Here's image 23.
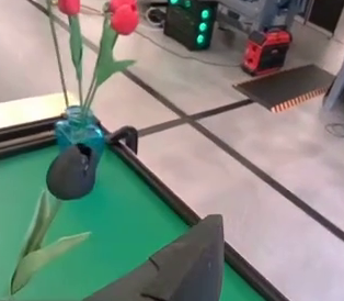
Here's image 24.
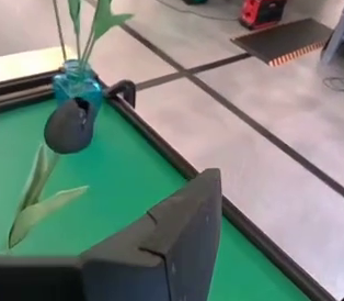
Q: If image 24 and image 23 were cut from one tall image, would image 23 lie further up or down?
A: up
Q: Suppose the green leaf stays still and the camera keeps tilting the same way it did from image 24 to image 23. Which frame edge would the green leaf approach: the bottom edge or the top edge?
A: the bottom edge
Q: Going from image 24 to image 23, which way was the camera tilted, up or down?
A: up
